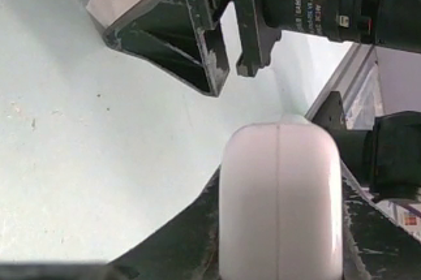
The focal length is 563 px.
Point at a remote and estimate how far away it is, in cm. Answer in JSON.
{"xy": [280, 210], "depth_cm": 7.5}
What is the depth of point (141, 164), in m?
0.359
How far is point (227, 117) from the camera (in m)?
0.461
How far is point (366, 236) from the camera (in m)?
0.093
